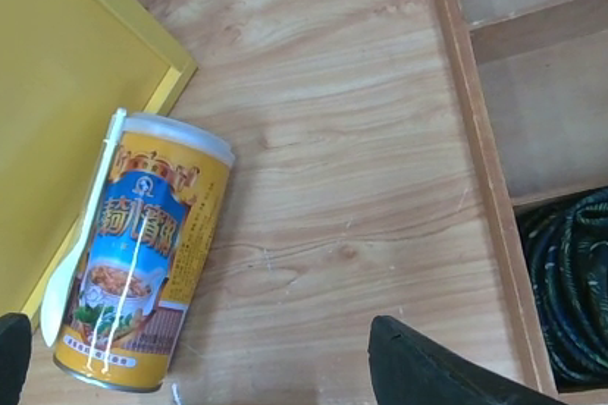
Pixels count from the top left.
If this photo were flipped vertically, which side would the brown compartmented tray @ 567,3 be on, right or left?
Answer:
right
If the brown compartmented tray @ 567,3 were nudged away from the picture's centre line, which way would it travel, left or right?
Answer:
right
